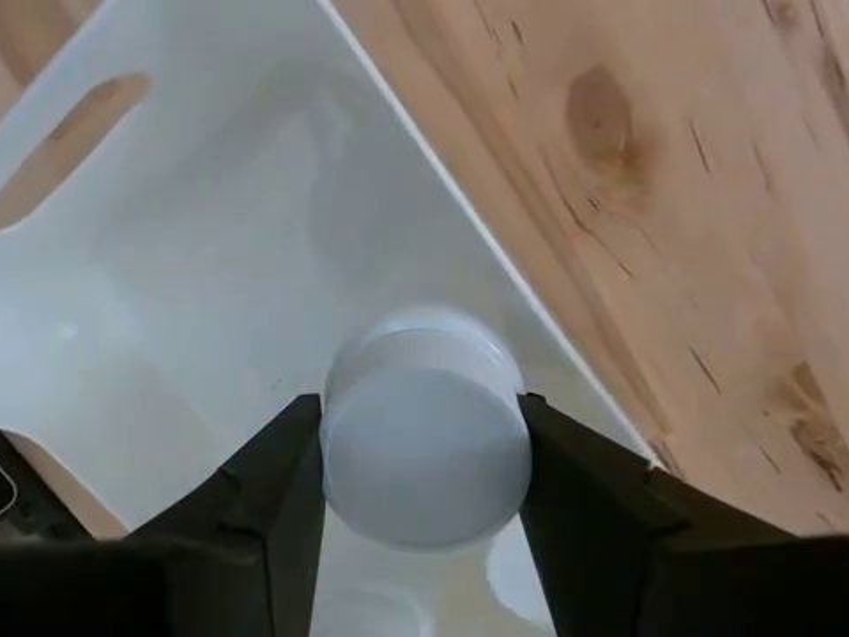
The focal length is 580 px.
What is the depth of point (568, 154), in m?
0.166
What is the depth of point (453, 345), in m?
0.094
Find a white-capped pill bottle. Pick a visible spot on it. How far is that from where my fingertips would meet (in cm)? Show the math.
Where the fingertips would meet: at (425, 418), depth ~ 10.9 cm
White-capped pill bottle: at (427, 443), depth ~ 9.1 cm
Forward = object depth - fingertip depth = 9.1 - 10.9 = -1.8 cm
Right of the fingertips ~ -0.1 cm
Down from the fingertips ~ 0.1 cm
Distance = sqrt(forward**2 + right**2 + down**2) = sqrt((-1.8)**2 + (-0.1)**2 + 0.1**2) = 1.8 cm
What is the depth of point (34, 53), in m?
0.178
